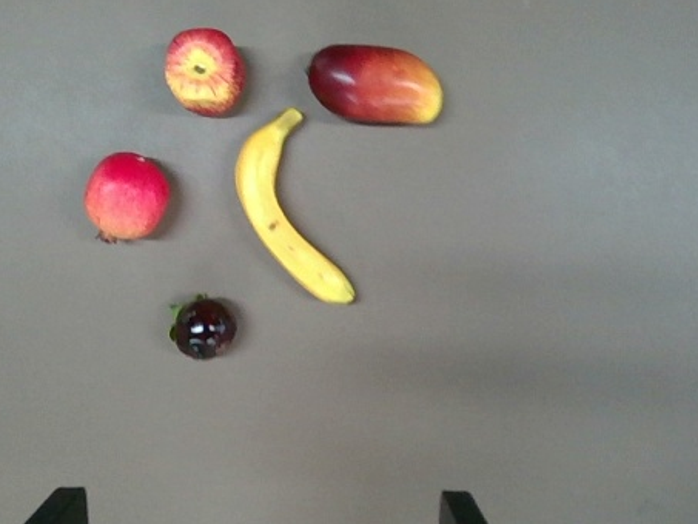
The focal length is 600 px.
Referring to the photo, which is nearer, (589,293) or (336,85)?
(336,85)

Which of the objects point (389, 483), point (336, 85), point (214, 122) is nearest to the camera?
point (336, 85)

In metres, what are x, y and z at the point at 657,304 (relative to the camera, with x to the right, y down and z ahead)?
(0.307, 0.043, 0.619)

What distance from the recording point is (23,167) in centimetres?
57.4

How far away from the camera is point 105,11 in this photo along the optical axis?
55.9 cm

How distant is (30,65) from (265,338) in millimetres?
352

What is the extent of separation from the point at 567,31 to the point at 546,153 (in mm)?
111

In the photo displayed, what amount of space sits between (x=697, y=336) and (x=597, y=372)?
0.341ft

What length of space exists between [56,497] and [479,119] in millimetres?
531

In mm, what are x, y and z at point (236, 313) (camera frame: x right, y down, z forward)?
(-116, 53, 603)

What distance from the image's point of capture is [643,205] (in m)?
0.606

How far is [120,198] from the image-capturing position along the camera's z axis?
0.515 meters

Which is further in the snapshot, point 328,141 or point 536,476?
point 536,476

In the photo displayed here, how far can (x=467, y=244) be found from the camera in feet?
1.981

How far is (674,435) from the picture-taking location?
25.17 inches

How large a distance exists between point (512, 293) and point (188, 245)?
0.328 m

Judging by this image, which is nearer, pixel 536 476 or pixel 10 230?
pixel 10 230

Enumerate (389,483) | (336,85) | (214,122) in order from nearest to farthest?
(336,85), (214,122), (389,483)

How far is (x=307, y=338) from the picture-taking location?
61.0 cm

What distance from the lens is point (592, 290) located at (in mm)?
615

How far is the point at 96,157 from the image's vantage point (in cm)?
57.6

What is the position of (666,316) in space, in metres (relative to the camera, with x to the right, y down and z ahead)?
(0.317, 0.056, 0.621)

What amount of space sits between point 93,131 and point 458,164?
1.172ft
